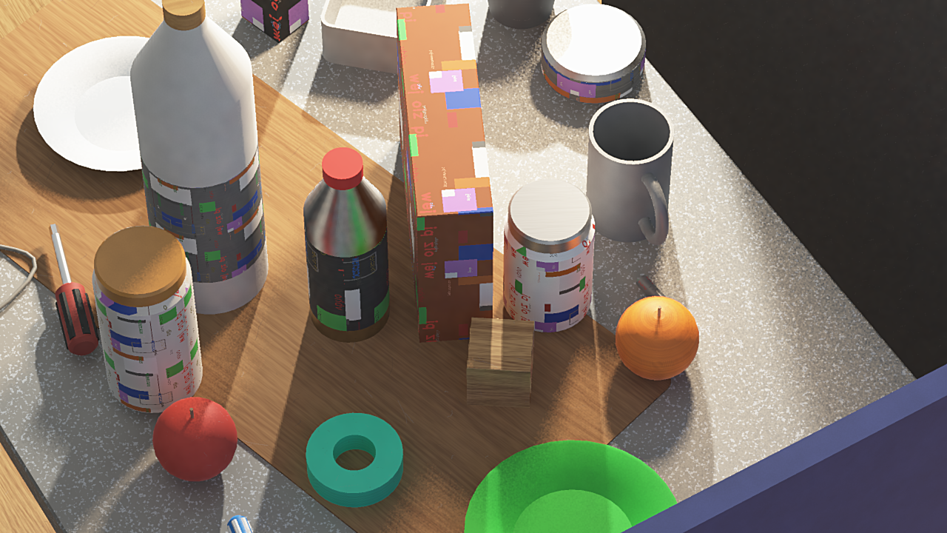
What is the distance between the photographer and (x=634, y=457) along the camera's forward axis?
7.708 feet

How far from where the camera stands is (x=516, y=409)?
2397 millimetres

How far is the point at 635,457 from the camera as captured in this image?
234.9 centimetres

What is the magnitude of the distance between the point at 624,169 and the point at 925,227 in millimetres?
336

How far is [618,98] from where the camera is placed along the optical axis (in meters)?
2.58

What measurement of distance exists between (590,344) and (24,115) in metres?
0.51

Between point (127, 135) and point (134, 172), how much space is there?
3.5 centimetres

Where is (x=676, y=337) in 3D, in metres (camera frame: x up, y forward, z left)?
(-0.053, 2.373, -0.152)

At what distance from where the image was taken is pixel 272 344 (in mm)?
2435

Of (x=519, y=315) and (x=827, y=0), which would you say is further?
(x=827, y=0)

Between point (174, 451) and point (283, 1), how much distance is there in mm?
449

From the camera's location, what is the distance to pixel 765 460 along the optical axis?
2000 millimetres

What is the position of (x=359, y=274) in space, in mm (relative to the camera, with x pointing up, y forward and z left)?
(-6, 2370, 85)

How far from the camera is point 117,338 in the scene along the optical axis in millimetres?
2322

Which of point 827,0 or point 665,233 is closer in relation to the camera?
point 665,233

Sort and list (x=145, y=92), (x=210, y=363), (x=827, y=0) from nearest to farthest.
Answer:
(x=145, y=92) < (x=210, y=363) < (x=827, y=0)

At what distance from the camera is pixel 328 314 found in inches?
95.04
